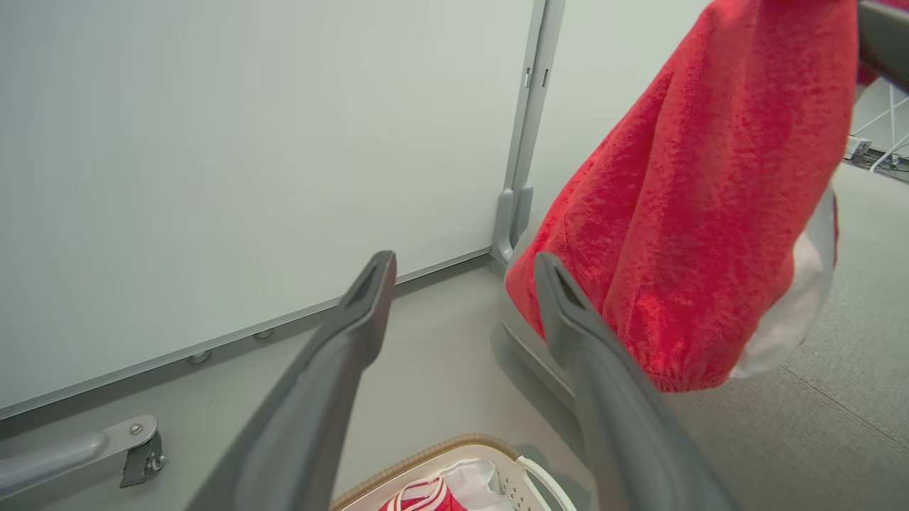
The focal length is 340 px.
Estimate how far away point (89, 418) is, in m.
0.506
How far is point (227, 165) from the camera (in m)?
0.466
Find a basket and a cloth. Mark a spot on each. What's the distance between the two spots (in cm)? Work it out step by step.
Basket: pixel (364, 492), depth ≈ 35.4 cm
Cloth: pixel (689, 228), depth ≈ 16.2 cm
Gap in the image plane ≈ 34.3 cm
Depth gap = 35.4 - 16.2 = 19.2 cm
Total distance = √(gap in the image plane² + depth gap²) = √(34.3² + 19.2²) = 39.3 cm
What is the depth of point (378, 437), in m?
0.542
